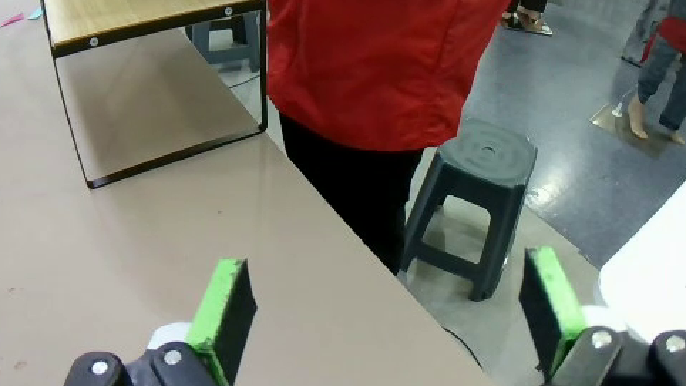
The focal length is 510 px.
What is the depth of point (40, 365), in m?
0.30
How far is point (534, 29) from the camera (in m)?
3.04
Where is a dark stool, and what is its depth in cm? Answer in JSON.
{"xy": [484, 168], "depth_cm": 126.7}
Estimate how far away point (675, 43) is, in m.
1.95
